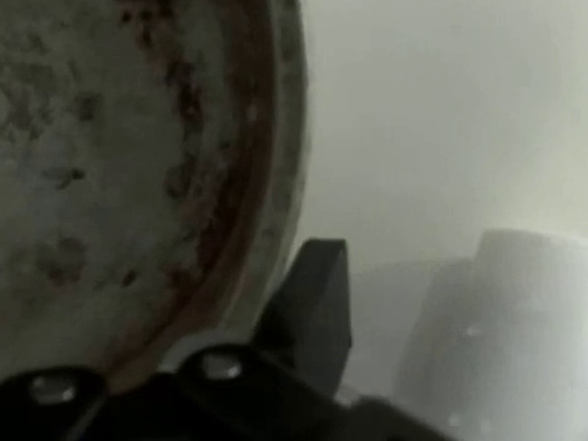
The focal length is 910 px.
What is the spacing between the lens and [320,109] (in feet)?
0.633

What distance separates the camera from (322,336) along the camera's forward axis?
0.135m

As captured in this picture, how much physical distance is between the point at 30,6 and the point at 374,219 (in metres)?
0.083

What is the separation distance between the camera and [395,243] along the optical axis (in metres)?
0.189

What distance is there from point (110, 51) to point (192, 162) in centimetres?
2.9

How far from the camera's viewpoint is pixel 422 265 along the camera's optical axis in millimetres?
188

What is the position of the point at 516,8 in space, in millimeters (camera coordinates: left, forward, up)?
(-47, 186, 45)

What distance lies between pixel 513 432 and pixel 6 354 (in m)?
0.103

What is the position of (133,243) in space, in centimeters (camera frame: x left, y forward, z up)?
(3.2, 19.3, -0.4)

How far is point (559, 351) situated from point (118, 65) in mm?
107

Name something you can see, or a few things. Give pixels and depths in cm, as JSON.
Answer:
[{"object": "coffee pod", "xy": [551, 343], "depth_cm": 18.0}, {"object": "tiles", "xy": [485, 62], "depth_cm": 18.7}]

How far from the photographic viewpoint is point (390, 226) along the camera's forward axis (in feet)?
0.621

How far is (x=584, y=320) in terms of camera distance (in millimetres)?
180

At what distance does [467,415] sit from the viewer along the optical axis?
0.183 metres

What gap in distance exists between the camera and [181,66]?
18.6cm
